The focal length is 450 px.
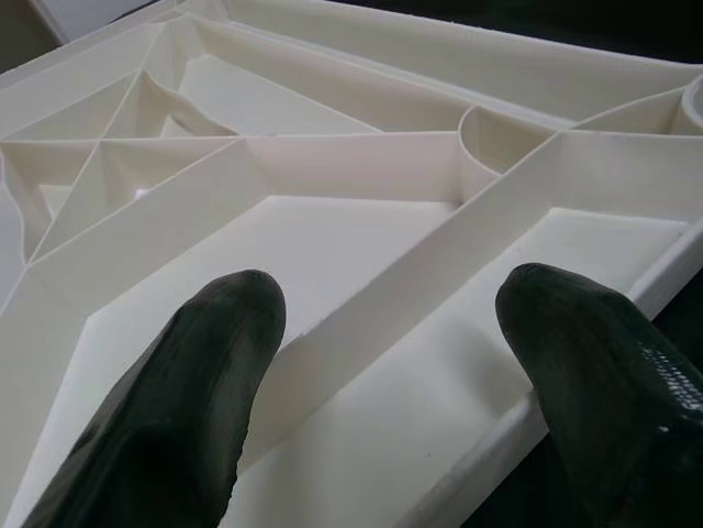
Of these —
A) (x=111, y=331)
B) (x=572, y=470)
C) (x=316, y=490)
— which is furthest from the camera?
(x=111, y=331)

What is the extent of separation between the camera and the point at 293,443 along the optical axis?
121 mm

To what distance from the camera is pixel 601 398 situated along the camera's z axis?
0.212ft

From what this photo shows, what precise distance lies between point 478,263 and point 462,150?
1.63 inches

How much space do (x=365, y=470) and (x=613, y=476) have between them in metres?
0.064

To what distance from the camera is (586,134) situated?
0.134m

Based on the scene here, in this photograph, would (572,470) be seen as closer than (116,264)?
Yes

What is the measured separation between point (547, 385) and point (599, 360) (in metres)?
0.019

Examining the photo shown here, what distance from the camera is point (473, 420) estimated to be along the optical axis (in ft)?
0.363

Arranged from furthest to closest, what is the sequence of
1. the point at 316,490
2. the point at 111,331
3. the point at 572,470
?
the point at 111,331, the point at 316,490, the point at 572,470

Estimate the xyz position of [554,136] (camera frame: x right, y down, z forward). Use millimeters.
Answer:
(60, -38, 135)

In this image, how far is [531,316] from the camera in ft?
0.282

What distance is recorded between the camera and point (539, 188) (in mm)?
140

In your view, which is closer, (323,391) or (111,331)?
(323,391)

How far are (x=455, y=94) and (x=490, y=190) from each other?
0.069 metres

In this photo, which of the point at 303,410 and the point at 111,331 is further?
the point at 111,331

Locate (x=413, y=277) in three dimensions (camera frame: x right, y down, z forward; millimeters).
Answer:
(17, 4, 129)

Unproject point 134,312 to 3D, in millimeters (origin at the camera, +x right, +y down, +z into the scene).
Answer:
(-84, 19, 170)

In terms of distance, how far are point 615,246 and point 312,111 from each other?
155 millimetres

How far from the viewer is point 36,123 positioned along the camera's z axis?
232 mm

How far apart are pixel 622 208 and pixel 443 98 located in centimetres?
8.0

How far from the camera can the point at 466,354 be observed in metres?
0.127

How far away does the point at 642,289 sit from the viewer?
10.7 centimetres
